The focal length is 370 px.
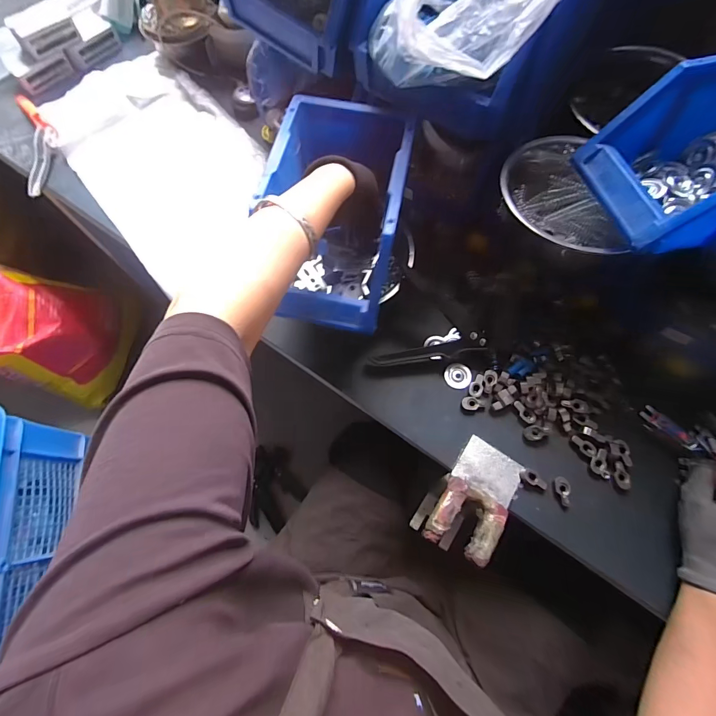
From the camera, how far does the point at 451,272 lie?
60.0 cm

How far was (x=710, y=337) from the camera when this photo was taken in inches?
17.85

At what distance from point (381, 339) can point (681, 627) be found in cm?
45.7

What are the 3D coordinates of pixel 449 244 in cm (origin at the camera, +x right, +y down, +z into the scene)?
(14.6, -18.0, 58.6)

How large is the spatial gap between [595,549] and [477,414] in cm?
20.3

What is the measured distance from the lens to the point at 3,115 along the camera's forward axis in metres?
0.691

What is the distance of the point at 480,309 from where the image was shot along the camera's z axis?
0.512 meters

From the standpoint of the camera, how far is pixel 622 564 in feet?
1.411

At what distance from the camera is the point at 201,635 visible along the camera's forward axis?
0.160 metres

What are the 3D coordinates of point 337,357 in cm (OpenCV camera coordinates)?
(-3.0, -0.1, 53.3)

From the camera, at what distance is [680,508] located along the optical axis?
431 millimetres

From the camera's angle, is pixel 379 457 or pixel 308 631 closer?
pixel 308 631

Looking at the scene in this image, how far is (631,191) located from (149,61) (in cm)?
89.9

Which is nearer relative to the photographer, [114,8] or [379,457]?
[379,457]

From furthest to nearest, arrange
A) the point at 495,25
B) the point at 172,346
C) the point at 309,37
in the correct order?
the point at 309,37, the point at 495,25, the point at 172,346

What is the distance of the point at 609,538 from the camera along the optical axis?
17.40 inches

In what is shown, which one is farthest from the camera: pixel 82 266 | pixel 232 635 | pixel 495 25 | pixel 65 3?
pixel 82 266

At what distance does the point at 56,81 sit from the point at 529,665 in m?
1.273

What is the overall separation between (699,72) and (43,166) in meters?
0.915

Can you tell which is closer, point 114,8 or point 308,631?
point 308,631

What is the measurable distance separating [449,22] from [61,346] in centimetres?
101.1

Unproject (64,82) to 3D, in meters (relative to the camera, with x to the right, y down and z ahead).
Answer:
(-0.573, -0.537, 0.719)

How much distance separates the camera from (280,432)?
106.2 centimetres
